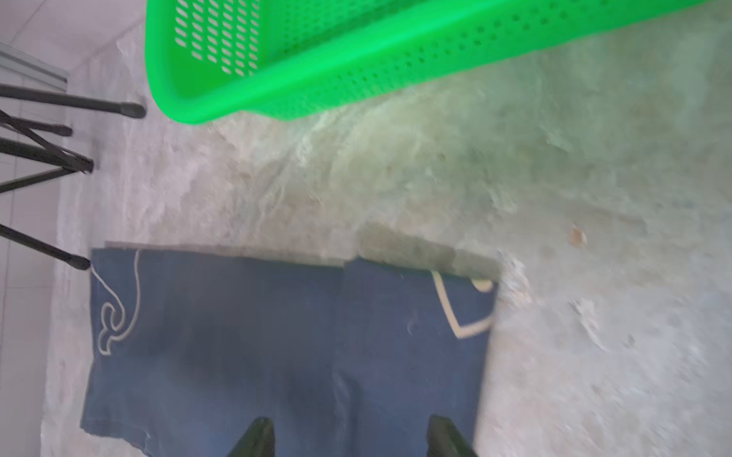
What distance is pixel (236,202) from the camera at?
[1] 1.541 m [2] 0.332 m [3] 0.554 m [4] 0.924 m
2
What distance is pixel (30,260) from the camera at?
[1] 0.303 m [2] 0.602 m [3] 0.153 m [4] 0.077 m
2
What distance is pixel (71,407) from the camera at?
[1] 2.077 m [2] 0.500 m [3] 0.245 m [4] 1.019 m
2
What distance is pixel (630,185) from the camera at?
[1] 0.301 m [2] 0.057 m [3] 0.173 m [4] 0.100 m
3
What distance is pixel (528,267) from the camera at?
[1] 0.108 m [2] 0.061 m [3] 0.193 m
3
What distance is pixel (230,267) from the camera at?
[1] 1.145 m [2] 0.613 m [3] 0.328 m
3
